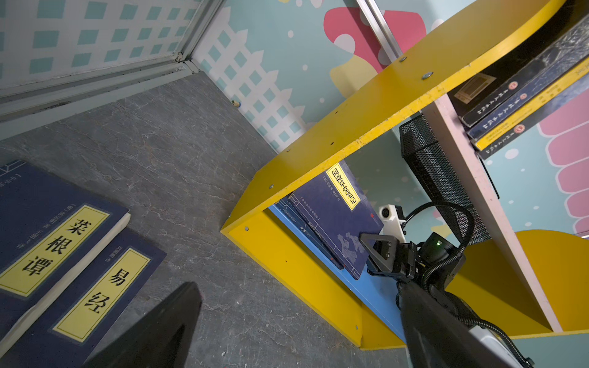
the spot at (246, 248) z-depth = 17 inches.
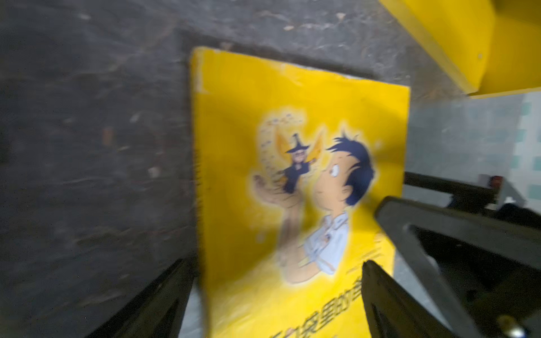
the spot at (109, 235) z-depth = 3 inches.
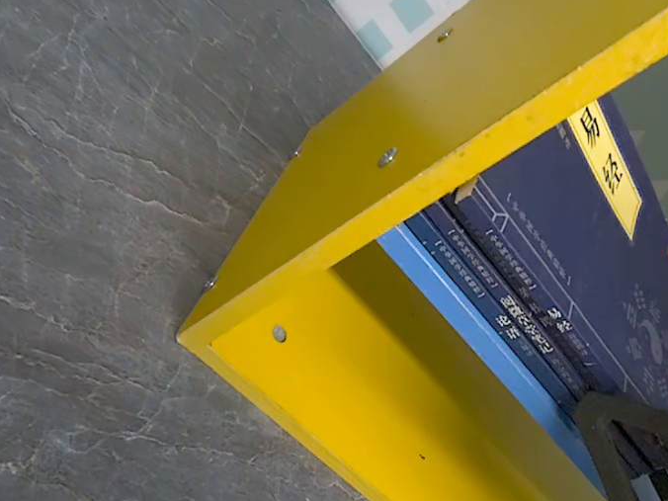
the spot at (97, 350) z-depth = 13 inches.
